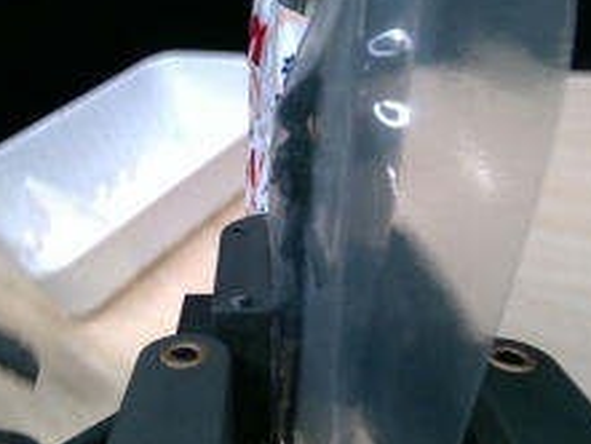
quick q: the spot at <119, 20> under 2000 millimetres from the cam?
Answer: yes
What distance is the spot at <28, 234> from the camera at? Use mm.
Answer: 470
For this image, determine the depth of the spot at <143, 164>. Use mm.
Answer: 540
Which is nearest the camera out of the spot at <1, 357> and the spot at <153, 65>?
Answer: spot at <1, 357>
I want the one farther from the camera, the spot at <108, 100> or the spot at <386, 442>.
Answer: spot at <108, 100>
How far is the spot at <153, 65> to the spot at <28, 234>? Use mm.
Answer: 197
